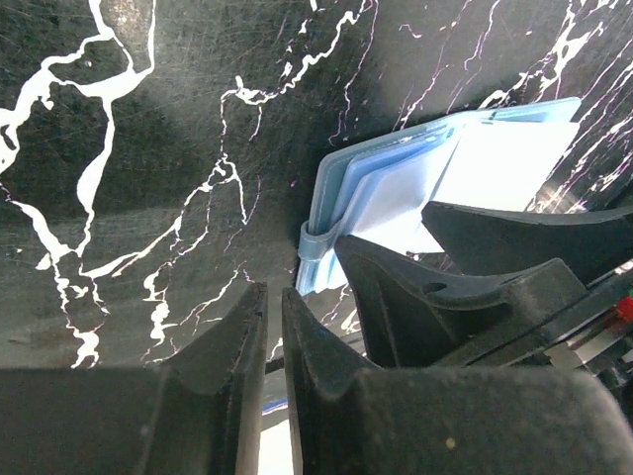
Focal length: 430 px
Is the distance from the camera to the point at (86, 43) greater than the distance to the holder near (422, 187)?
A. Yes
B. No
B. No

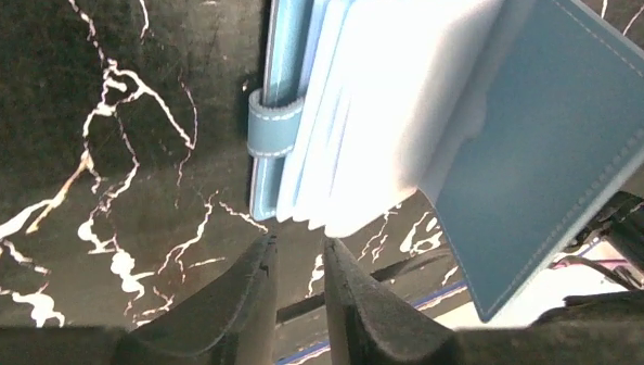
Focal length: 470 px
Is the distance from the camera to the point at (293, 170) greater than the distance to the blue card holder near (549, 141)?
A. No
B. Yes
B. Yes

